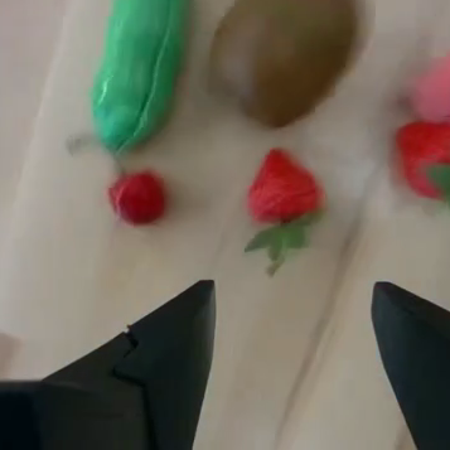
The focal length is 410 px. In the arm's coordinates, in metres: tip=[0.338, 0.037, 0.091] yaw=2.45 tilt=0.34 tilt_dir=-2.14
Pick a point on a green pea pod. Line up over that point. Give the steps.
Green pea pod: at (146, 33)
Spot straight below the gripper: (287, 264)
Gap right in the picture ≈ -0.058 m
Gap up in the picture ≈ 0.098 m
Picture right, in the arm's axes = (cos(yaw), sin(yaw)) = (cos(2.45), sin(2.45)) = (-0.770, 0.638)
Picture up, in the arm's axes = (-sin(yaw), cos(yaw)) = (-0.638, -0.770)
Move = gap right · picture right + gap up · picture up = -0.058 · (-0.770, 0.638) + 0.098 · (-0.638, -0.770) = (-0.018, -0.112) m
New position = tip + move = (0.338, 0.037) + (-0.018, -0.112) = (0.320, -0.075) m
Distance to move = √((-0.018)² + (-0.112)²) = 0.113 m
Already lined up (within 0.02 m)? 0.113 ≥ 0.02, so no
